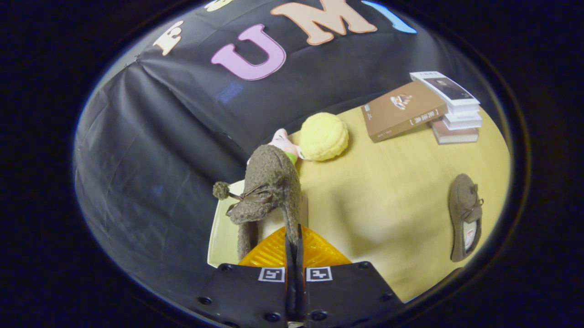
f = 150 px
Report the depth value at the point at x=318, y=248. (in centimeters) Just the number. 9.9
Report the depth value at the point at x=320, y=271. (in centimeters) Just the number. 6.5
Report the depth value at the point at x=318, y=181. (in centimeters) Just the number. 44.0
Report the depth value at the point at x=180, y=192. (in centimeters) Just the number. 58.0
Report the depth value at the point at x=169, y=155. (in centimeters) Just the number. 55.6
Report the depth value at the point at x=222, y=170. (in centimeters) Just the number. 80.2
